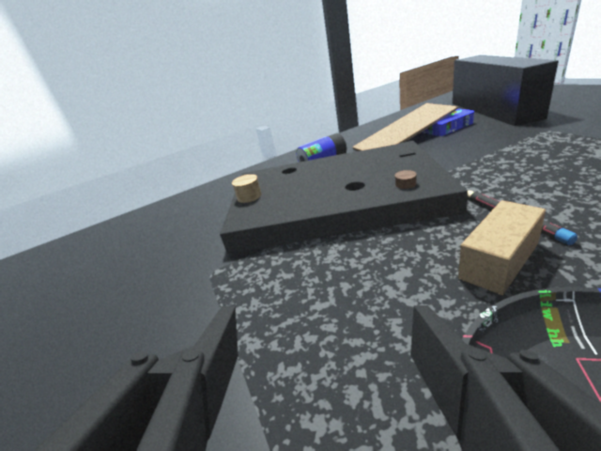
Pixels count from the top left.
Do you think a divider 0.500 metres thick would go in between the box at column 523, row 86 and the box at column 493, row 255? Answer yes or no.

no

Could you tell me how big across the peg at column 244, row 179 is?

about 0.026 metres

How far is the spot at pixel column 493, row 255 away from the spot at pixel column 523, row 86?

about 0.329 metres

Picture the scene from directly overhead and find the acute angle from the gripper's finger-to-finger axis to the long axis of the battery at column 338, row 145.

about 31 degrees

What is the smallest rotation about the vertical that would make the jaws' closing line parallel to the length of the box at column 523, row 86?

about 84 degrees

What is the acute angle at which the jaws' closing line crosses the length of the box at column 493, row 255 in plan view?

about 43 degrees

